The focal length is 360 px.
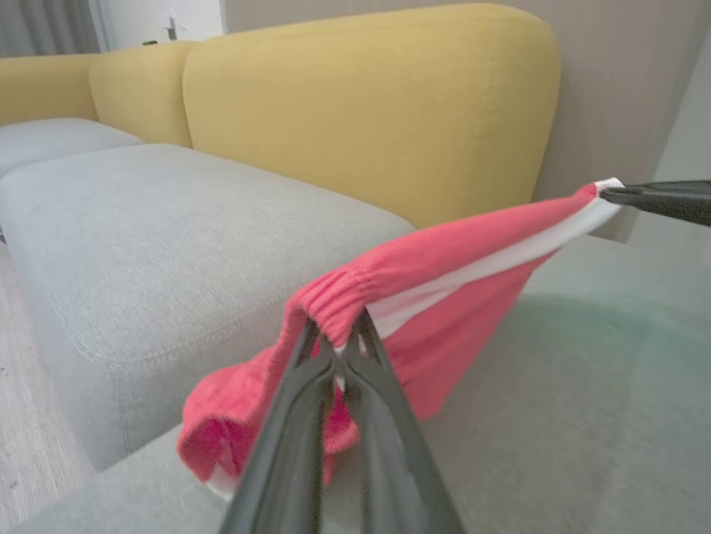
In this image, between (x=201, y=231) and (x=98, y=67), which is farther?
(x=98, y=67)

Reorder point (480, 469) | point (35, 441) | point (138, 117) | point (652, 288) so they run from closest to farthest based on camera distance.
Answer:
1. point (480, 469)
2. point (652, 288)
3. point (35, 441)
4. point (138, 117)

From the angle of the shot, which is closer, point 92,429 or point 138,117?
point 92,429

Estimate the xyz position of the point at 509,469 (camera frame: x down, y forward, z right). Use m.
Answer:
(0.114, 0.200, 0.086)

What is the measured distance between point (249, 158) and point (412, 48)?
0.598m

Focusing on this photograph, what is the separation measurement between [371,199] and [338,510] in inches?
25.75

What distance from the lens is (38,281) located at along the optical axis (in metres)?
0.481

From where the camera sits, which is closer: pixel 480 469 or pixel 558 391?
pixel 480 469

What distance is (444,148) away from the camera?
2.087 feet

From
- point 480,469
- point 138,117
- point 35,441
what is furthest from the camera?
point 138,117

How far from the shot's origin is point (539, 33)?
0.633 meters

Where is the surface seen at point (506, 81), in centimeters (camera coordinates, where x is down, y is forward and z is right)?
(-29.0, 58.5, 23.5)

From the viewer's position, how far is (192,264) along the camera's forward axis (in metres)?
0.454

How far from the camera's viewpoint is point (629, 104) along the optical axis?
2.288 ft

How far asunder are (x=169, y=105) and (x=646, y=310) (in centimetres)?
149.8

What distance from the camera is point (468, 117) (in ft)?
1.970

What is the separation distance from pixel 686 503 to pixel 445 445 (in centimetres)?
12.6

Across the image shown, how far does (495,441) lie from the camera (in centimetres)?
21.7

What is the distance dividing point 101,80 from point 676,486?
2.409 metres

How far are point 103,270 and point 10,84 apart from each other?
214.5 centimetres

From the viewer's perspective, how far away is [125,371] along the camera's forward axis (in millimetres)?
339

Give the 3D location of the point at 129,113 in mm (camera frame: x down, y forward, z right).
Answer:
(-704, 1607, -1031)

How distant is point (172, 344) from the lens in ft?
1.185
